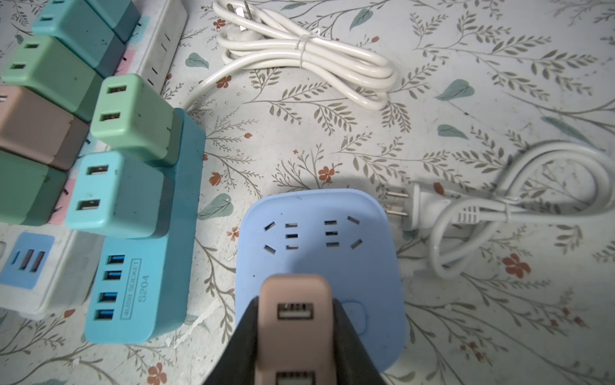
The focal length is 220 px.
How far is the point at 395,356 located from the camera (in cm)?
11.2

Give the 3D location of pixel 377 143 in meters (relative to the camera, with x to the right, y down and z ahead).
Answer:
(0.068, -0.034, 0.181)

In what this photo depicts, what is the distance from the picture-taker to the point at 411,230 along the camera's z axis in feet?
0.514

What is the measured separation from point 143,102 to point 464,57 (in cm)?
26.2

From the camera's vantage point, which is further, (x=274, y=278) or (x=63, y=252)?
(x=63, y=252)

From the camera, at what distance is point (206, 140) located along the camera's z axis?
0.669 feet

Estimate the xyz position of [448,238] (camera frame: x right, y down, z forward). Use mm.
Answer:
(108, 34, 152)

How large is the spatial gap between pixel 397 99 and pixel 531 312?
166 mm

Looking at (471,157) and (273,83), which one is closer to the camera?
(471,157)

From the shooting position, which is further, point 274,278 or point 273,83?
point 273,83

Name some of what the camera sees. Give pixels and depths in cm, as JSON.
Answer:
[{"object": "pink plug", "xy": [295, 333], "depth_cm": 7.1}, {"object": "blue socket block", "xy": [309, 206], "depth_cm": 14.1}]

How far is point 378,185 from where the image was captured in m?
0.170

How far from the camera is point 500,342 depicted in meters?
0.132

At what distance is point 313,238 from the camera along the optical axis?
0.441ft

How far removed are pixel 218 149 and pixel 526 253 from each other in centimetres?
24.3

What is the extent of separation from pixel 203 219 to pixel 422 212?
0.165 metres

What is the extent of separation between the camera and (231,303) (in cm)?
15.7

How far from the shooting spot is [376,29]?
0.219m
